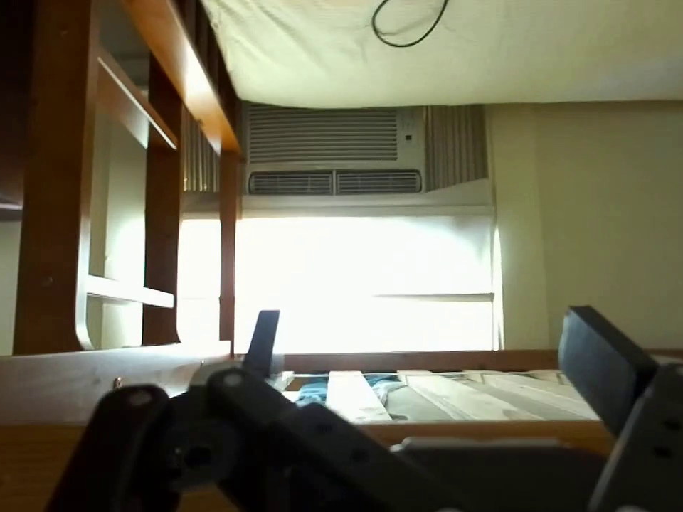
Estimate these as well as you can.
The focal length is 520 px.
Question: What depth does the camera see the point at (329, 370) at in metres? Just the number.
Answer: 1.25

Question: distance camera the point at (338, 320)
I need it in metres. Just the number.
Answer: 1.34

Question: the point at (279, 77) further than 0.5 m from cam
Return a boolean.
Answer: true

